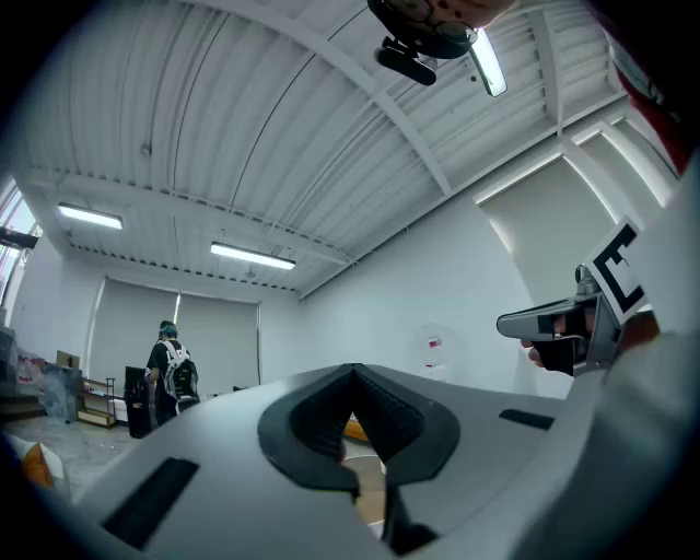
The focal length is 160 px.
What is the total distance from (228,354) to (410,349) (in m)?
3.205

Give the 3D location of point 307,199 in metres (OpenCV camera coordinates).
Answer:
(-0.487, -0.912, 1.775)

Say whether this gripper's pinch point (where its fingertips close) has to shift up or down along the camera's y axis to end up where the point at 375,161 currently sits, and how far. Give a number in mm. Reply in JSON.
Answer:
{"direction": "up", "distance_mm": 1252}

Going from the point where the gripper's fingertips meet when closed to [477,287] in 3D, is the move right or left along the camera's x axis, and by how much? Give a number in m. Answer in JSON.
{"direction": "right", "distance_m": 1.359}

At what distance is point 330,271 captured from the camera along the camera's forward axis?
3086mm

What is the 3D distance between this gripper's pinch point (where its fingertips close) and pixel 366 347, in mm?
2513

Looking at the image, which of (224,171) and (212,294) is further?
(212,294)

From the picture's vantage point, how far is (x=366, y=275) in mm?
2677

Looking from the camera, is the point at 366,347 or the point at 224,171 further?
the point at 366,347

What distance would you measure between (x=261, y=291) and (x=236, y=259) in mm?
1097

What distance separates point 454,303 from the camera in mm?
1675

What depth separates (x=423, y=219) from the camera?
6.934ft

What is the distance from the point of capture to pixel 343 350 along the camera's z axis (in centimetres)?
271.6

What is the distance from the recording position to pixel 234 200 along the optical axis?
1534 millimetres

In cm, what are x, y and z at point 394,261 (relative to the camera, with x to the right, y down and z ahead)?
(64.1, -24.2, 235.4)

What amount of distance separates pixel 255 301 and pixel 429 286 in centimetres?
325.7

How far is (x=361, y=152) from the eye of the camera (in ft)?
4.505

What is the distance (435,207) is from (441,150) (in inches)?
30.42

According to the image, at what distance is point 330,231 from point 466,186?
1951mm

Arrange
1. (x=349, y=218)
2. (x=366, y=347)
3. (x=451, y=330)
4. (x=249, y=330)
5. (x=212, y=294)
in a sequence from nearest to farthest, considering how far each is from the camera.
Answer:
(x=451, y=330)
(x=349, y=218)
(x=366, y=347)
(x=212, y=294)
(x=249, y=330)

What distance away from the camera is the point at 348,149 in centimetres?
132.7

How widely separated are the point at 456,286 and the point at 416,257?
64.9 cm

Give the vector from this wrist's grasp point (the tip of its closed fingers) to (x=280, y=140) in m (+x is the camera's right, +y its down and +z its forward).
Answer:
(-0.612, -1.254, 1.020)

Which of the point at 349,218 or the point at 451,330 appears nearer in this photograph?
the point at 451,330

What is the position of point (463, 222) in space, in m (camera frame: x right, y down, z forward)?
(1.367, -0.679, 1.725)

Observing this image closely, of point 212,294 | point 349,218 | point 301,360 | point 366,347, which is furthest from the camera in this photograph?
point 301,360

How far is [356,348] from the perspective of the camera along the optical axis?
2.546m
